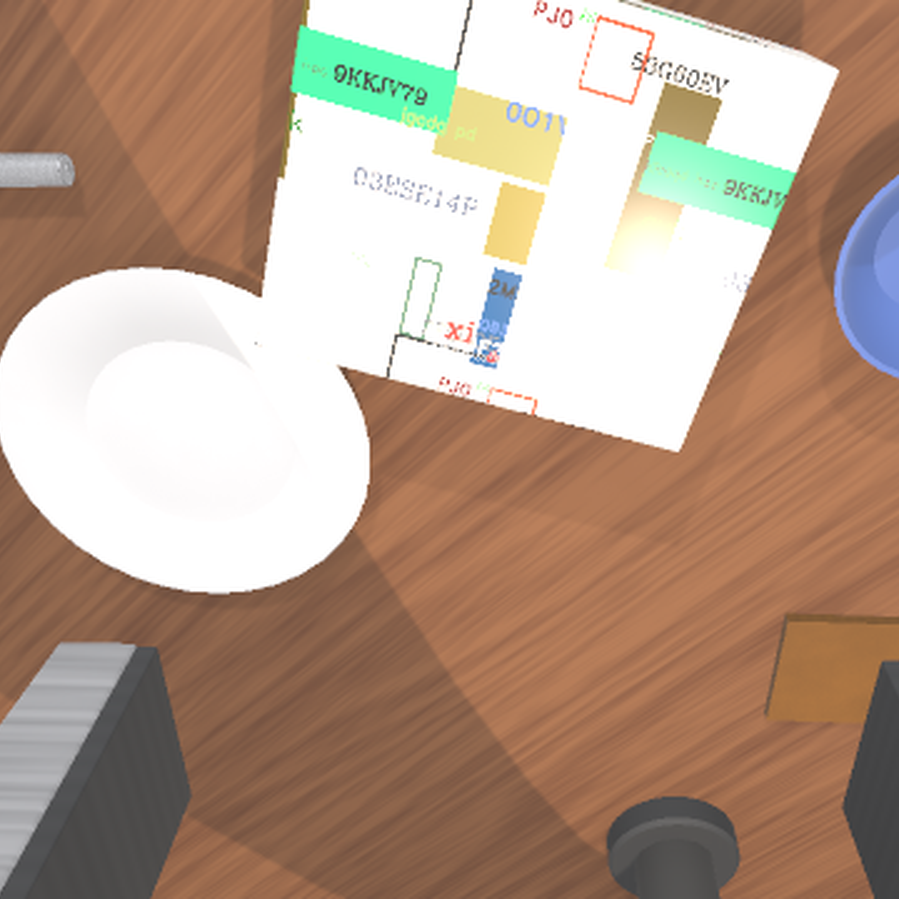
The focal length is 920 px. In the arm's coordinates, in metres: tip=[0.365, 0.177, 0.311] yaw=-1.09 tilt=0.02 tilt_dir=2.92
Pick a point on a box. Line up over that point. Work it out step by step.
Box: at (530, 201)
Going straight down, the gripper lands at: (536, 152)
Error right in the picture ~ -0.002 m
Error up in the picture ~ -0.019 m
Picture right, in the arm's axes = (cos(yaw), sin(yaw)) = (cos(-1.09), sin(-1.09)) = (0.462, -0.887)
Picture up, in the arm's axes = (-sin(yaw), cos(yaw)) = (0.887, 0.462)
Move = error right * picture right + error up * picture up = -0.002 * (0.462, -0.887) + (-0.019) * (0.887, 0.462) = (-0.018, -0.007) m
Target = tip + move = (0.365, 0.177) + (-0.018, -0.007) = (0.347, 0.170) m
Distance to move = sqrt((-0.018)**2 + (-0.007)**2) = 0.019 m
Lined up before moving (within 0.02 m)? 0.019 < 0.02, so yes
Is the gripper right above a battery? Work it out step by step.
Battery: at (13, 171)
Going straight down, the gripper lands at: (536, 152)
Error right in the picture ~ -0.232 m
Error up in the picture ~ -0.023 m
Picture right, in the arm's axes = (cos(yaw), sin(yaw)) = (cos(-1.09), sin(-1.09)) = (0.462, -0.887)
Picture up, in the arm's axes = (-sin(yaw), cos(yaw)) = (0.887, 0.462)
Move = error right * picture right + error up * picture up = -0.232 * (0.462, -0.887) + (-0.023) * (0.887, 0.462) = (-0.128, 0.195) m
Target = tip + move = (0.365, 0.177) + (-0.128, 0.195) = (0.237, 0.372) m
Distance to move = sqrt((-0.128)**2 + 0.195**2) = 0.233 m
Lined up (within 0.02 m)? 0.233 >= 0.02, so no
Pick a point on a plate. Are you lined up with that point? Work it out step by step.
Plate: at (178, 433)
Going straight down, the gripper lands at: (536, 152)
Error right in the picture ~ -0.185 m
Error up in the picture ~ -0.161 m
Picture right, in the arm's axes = (cos(yaw), sin(yaw)) = (cos(-1.09), sin(-1.09)) = (0.462, -0.887)
Picture up, in the arm's axes = (-sin(yaw), cos(yaw)) = (0.887, 0.462)
Move = error right * picture right + error up * picture up = -0.185 * (0.462, -0.887) + (-0.161) * (0.887, 0.462) = (-0.228, 0.090) m
Target = tip + move = (0.365, 0.177) + (-0.228, 0.090) = (0.137, 0.267) m
Distance to move = sqrt((-0.228)**2 + 0.090**2) = 0.245 m
Lined up (within 0.02 m)? 0.245 >= 0.02, so no
